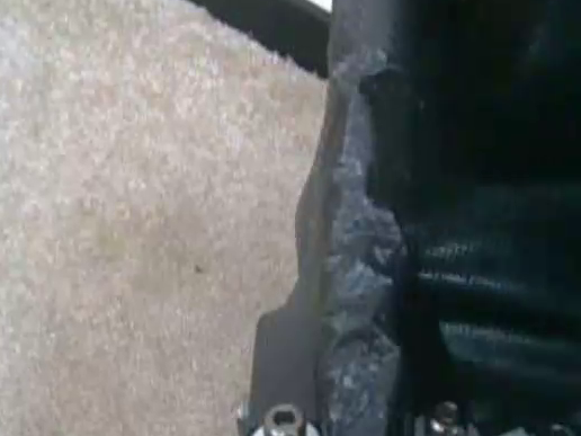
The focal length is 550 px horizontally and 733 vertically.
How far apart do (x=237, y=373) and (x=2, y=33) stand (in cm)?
29.4

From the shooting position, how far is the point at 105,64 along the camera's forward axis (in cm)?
48.9

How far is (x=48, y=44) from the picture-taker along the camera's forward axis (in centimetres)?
47.9

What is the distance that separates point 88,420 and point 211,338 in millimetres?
98

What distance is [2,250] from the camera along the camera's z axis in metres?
0.398

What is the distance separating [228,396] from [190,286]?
2.83 inches

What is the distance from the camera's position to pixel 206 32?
53.8cm

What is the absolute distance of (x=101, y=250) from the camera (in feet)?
1.383

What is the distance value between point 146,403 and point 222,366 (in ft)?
0.195

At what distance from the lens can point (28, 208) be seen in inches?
16.39

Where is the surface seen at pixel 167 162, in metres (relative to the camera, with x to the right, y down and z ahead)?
(-0.105, -0.035, 0.470)

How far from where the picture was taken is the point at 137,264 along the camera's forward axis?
1.396 feet

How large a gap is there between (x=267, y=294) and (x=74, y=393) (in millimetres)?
156

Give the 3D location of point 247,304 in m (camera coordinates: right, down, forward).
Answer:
(-0.035, 0.053, 0.442)

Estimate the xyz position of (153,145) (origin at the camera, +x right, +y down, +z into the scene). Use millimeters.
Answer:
(-117, -46, 473)

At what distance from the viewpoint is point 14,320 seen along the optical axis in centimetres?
38.0

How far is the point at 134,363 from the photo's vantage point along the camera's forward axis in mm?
396
